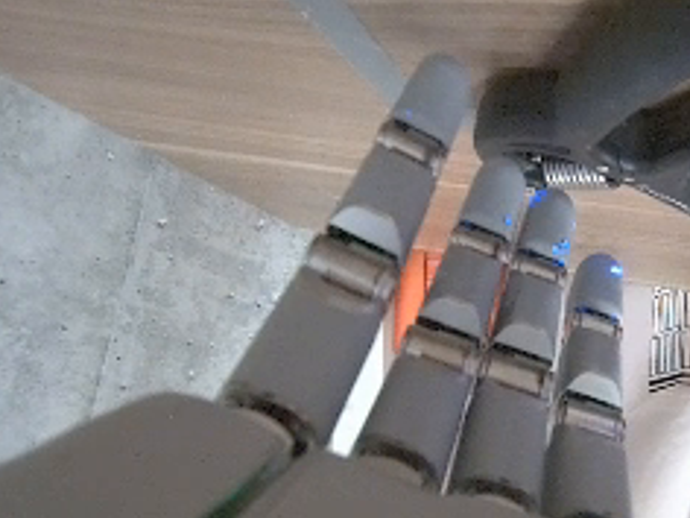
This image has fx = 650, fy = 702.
What distance separates the spot at pixel (460, 153) from the camera, in mm? Leave out the unit.
298

Compute the depth of the spot at pixel (194, 80) in camera coordinates. (Unit: mm) Leave out the unit.
313

the depth at the spot at pixel (606, 106), in mm? Leave out the unit.
167

Am I right that the spot at pixel (135, 13) is closer to the camera than the spot at pixel (4, 203), or not? Yes or no?
Yes.

Please report the distance between the lens and the spot at pixel (21, 57). (Unit: mm) Leave out the unit.
357

